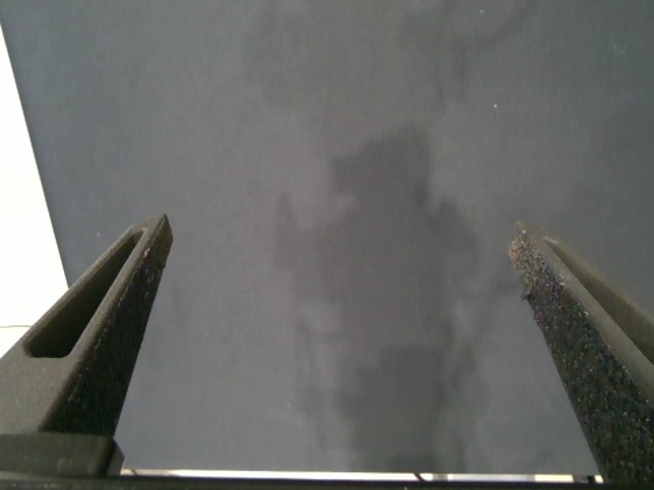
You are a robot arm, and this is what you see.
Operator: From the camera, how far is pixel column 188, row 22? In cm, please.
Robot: ~27.2 cm
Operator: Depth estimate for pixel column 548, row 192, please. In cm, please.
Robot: ~27.5 cm
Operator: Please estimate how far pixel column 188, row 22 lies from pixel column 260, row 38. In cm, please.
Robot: ~4.8 cm
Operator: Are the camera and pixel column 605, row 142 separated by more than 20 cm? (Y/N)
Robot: Y
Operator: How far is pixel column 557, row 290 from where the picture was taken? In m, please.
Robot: ~0.102 m
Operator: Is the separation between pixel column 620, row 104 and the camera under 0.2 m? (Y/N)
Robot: N
